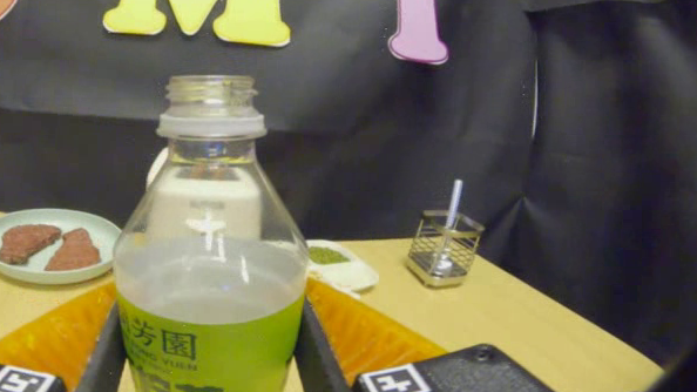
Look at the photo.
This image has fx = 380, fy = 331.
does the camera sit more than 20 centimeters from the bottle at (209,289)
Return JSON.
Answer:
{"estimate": false}
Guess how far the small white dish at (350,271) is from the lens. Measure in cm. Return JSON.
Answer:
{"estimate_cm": 52}
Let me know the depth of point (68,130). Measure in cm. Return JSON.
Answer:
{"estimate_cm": 47}
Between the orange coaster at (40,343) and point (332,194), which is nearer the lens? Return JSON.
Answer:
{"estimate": "orange coaster at (40,343)"}
